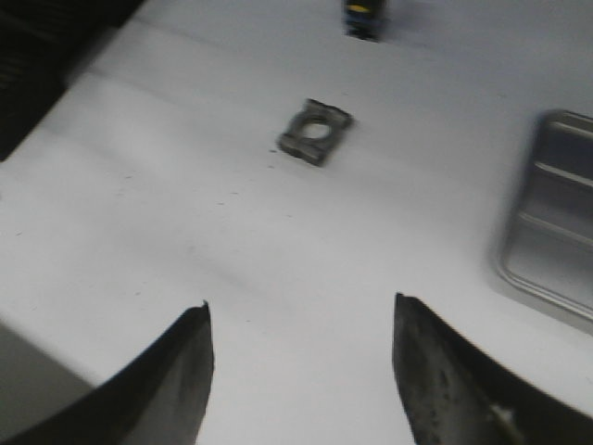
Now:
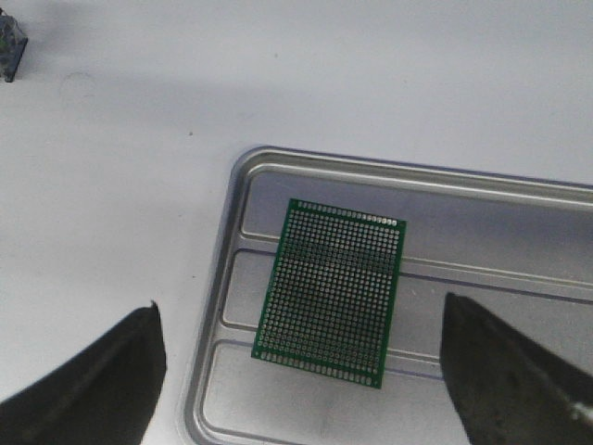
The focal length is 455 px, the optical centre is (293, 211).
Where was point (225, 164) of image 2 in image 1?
[526, 119]
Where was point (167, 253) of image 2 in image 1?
[479, 165]
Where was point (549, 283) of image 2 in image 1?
out of view
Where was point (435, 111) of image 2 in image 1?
out of view
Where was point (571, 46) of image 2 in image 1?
out of view
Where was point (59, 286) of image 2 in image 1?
[403, 168]
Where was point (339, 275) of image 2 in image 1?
out of view
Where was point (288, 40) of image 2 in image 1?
[581, 48]
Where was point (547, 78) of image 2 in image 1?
out of view
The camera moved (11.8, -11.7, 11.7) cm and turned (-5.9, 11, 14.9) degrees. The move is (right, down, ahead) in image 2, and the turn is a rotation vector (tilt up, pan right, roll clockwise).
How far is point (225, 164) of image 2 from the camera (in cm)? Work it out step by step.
Match in image 1: (526, 119)
Lens distortion: small
Without the rotation = (526, 119) rotated by (5.9, -11, -14.9) degrees = (395, 33)
Parallax in x = 395 − 225 = 170 px
Pixels from centre = 395 − 293 = 102 px
Depth = (focal length × move right − pixels from centre × move ahead) / parallax = (455 × 11.8 − 102 × 11.7) / 170 = (5369 − 1193.4) / 170 = 4175.6 / 170 = 24.6 cm
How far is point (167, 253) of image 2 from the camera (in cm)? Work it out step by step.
Match in image 1: (479, 165)
Lens distortion: small
Without the rotation = (479, 165) rotated by (5.9, -11, -14.9) degrees = (364, 87)
Parallax in x = 364 − 167 = 197 px
Pixels from centre = 364 − 293 = 71 px
Depth = (focal length × move right − pixels from centre × move ahead) / parallax = (455 × 11.8 − 71 × 11.7) / 197 = (5369 − 830.7) / 197 = 4538.3 / 197 = 23.0 cm
